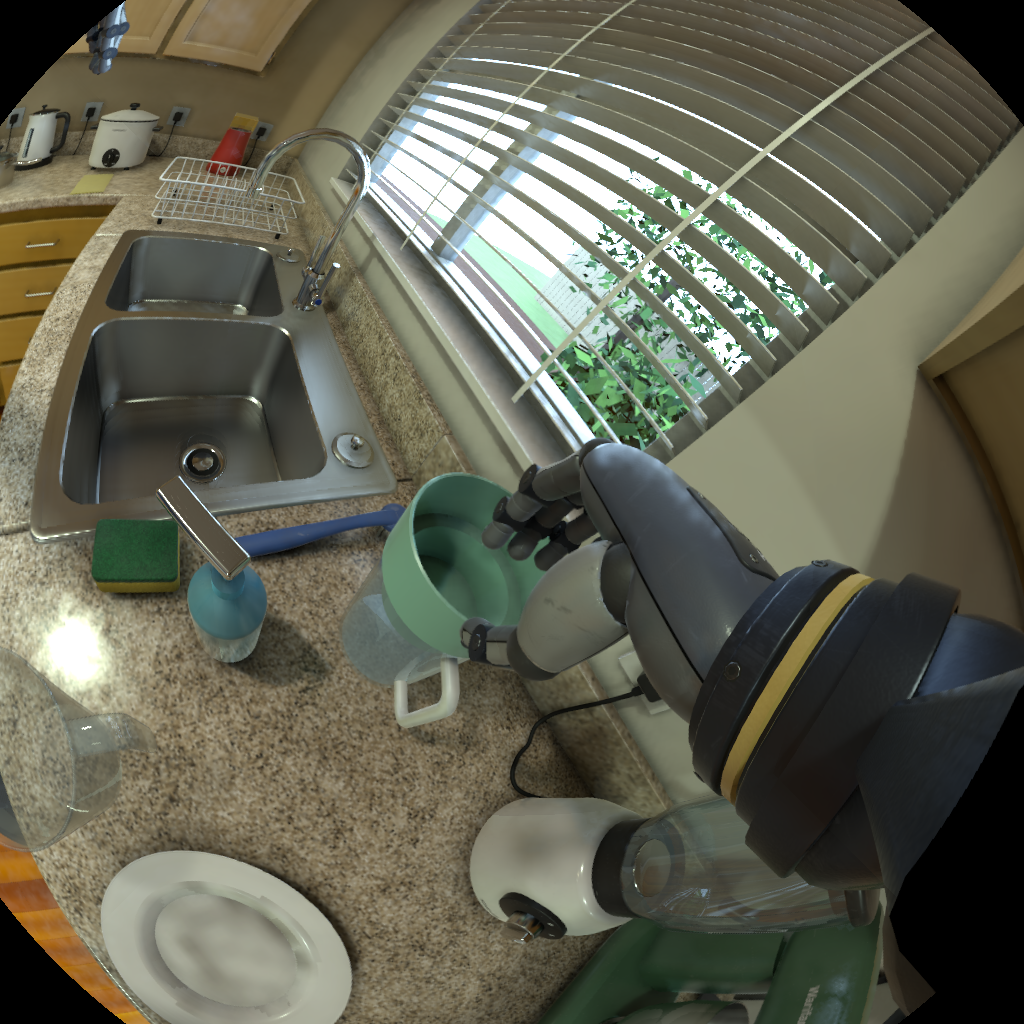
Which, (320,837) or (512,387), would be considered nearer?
(320,837)

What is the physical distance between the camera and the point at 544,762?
1.406ft

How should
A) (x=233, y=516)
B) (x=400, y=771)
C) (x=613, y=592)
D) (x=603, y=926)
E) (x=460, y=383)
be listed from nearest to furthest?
(x=613, y=592) → (x=603, y=926) → (x=400, y=771) → (x=233, y=516) → (x=460, y=383)

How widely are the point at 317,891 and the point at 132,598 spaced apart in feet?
1.05

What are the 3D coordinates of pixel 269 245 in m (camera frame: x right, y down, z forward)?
(-0.620, -0.682, 0.684)

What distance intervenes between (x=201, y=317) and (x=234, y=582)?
21.87 inches

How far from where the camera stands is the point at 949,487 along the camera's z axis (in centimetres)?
17.8

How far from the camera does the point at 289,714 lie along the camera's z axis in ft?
0.95

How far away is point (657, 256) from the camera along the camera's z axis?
1.141 ft

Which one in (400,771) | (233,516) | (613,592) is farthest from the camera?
(233,516)

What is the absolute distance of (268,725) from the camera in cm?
27.0

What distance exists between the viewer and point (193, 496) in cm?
19.9

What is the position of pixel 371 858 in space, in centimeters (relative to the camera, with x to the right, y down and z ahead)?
(-13.3, 32.8, 24.4)

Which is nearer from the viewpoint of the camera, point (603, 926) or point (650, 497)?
point (650, 497)

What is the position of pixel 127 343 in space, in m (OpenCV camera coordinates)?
(-0.641, -0.281, 0.369)

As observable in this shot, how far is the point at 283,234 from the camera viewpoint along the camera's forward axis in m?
0.72

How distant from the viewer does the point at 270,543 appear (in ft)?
1.18

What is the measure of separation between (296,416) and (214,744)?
0.50m

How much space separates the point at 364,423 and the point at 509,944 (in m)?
0.75

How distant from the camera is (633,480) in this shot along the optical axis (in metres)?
0.11

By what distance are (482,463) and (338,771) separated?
40.6cm

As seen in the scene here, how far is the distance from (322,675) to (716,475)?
43.4 centimetres
